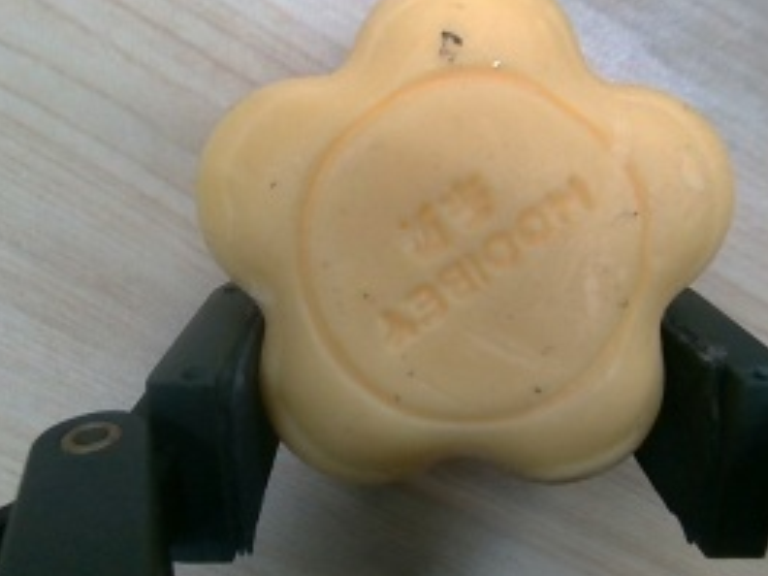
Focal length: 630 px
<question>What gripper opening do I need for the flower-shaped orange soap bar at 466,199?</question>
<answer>2.5 inches</answer>
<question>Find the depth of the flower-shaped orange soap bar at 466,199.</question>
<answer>2.7 inches</answer>
